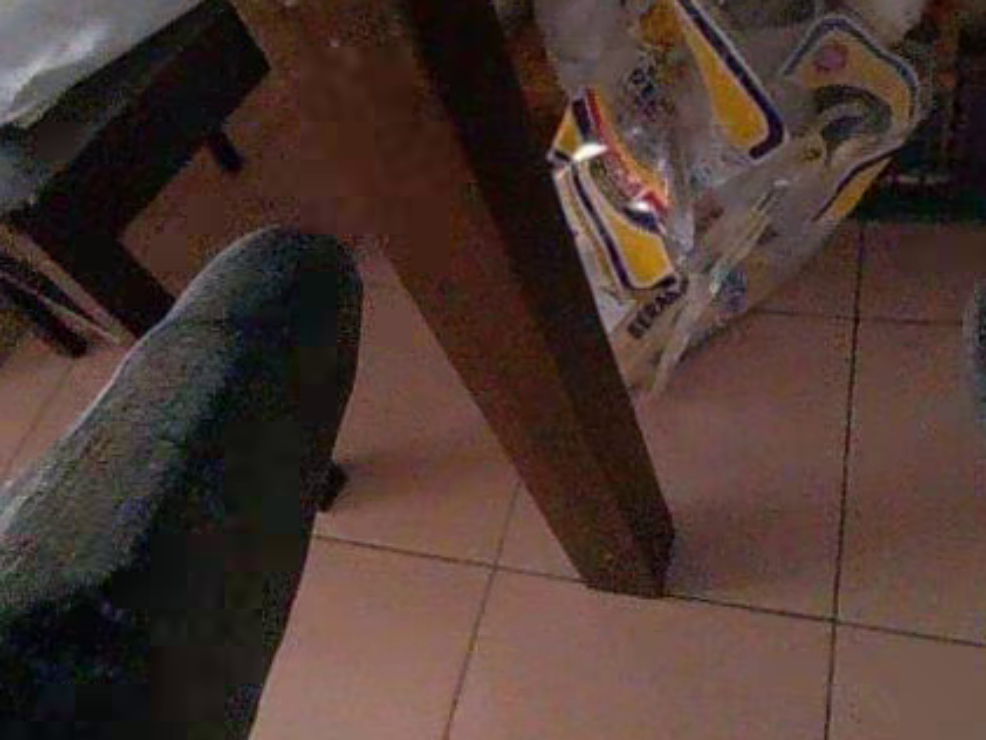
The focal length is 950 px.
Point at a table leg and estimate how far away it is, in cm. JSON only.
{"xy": [368, 12], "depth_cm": 29.9}
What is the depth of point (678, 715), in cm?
69.8
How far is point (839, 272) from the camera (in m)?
0.899
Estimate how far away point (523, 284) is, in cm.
41.7
